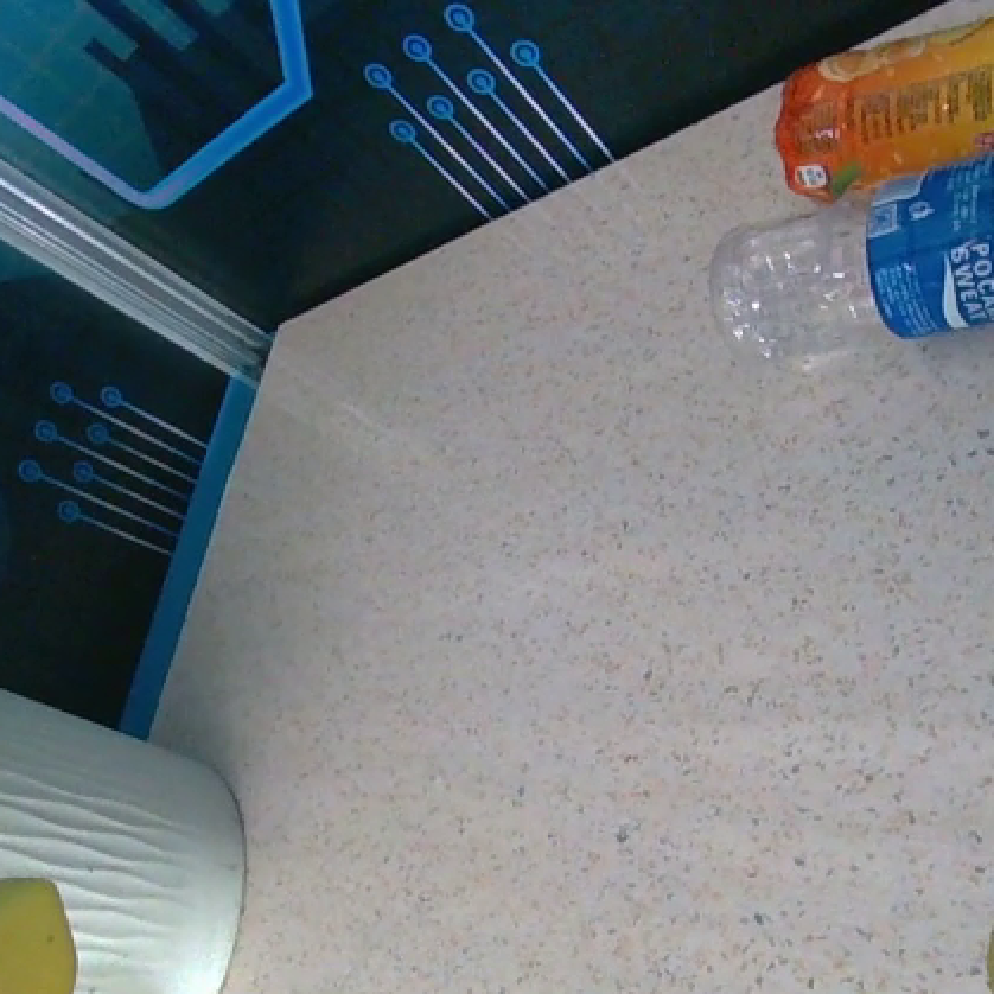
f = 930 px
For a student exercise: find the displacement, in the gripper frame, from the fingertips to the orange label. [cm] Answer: About 14.9 cm to the right, 7.5 cm up and 36.9 cm forward.
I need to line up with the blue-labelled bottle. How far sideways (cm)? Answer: My estimate is 16.0 cm to the right.
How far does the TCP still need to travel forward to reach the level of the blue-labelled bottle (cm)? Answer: About 28.6 cm along the axis.
